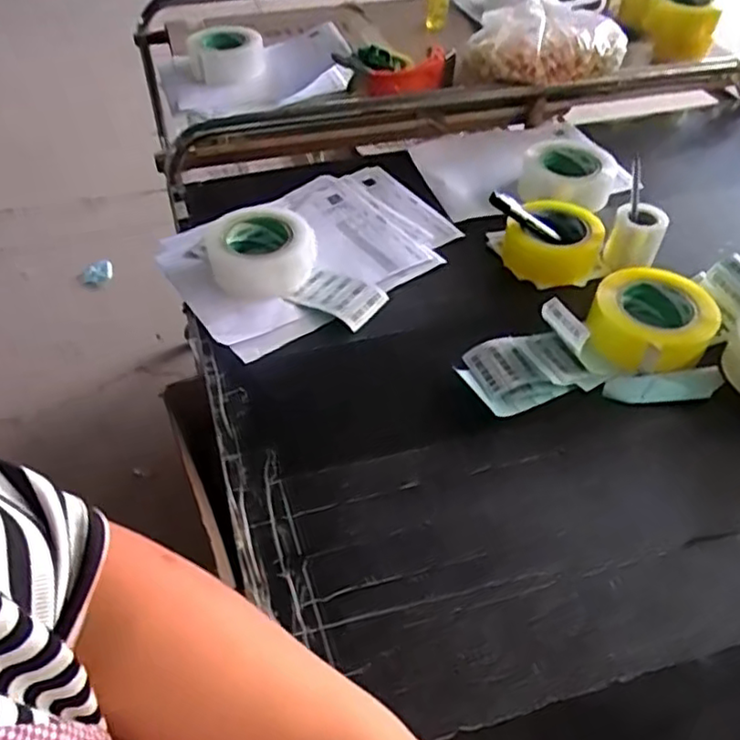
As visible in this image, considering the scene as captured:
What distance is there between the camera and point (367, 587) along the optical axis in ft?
1.735

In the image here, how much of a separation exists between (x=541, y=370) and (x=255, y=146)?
1.832 ft

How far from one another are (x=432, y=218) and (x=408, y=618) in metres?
0.534

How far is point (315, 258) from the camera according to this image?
797 mm

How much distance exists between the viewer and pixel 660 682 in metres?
0.487

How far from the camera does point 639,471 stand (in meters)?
0.617

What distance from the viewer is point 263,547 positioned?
556 mm

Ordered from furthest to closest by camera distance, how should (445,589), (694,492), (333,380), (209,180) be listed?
(209,180) → (333,380) → (694,492) → (445,589)

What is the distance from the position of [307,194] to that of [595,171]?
39.7cm

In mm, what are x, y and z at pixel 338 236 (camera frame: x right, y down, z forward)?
(-41, -172, 848)

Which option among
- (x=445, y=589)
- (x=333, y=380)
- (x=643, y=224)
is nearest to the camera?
(x=445, y=589)

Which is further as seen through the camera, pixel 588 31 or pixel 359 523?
pixel 588 31

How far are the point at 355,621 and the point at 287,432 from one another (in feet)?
0.651

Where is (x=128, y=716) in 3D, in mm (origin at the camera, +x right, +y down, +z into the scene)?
(-118, 170, 311)

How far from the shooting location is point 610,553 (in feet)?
1.825

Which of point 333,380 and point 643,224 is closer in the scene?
point 333,380

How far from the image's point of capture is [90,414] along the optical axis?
1.728m

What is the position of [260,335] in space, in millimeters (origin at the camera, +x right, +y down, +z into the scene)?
(-121, -38, 720)

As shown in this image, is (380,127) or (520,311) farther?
(380,127)

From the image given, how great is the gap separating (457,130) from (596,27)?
251mm

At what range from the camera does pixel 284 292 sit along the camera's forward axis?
0.791 meters

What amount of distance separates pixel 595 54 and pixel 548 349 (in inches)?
21.12

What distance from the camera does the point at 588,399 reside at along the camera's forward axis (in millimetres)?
675
